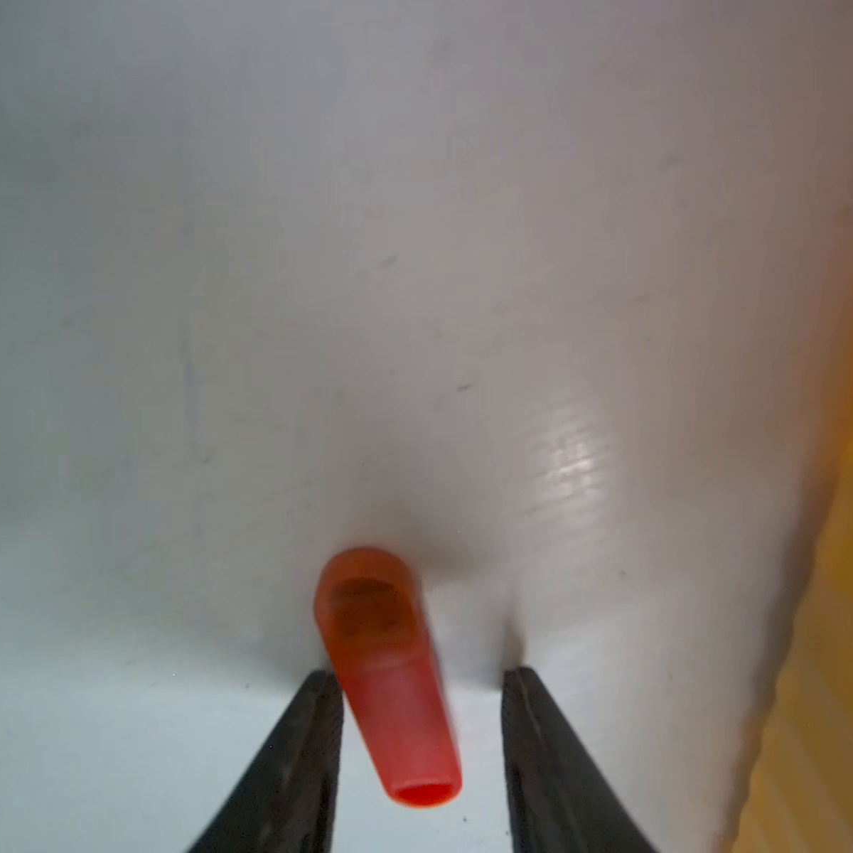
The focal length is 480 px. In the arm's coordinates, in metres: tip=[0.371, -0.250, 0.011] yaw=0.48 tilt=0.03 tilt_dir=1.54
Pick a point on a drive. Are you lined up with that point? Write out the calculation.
Drive: pixel (385, 678)
Where the gripper would land: (428, 692)
Gap right in the picture: about -0.007 m
Gap up in the picture: about 0.012 m
Picture right, in the arm's axes = (cos(yaw), sin(yaw)) = (cos(0.48), sin(0.48)) = (0.887, 0.462)
Picture up, in the arm's axes = (-sin(yaw), cos(yaw)) = (-0.462, 0.887)
Move = gap right * picture right + gap up * picture up = -0.007 * (0.887, 0.462) + 0.012 * (-0.462, 0.887) = (-0.012, 0.007) m
New position = tip + move = (0.371, -0.250) + (-0.012, 0.007) = (0.359, -0.243) m
Distance to move = sqrt((-0.012)^2 + 0.007^2) = 0.014 m
Lined up (within 0.02 m)? 0.014 < 0.02, so yes
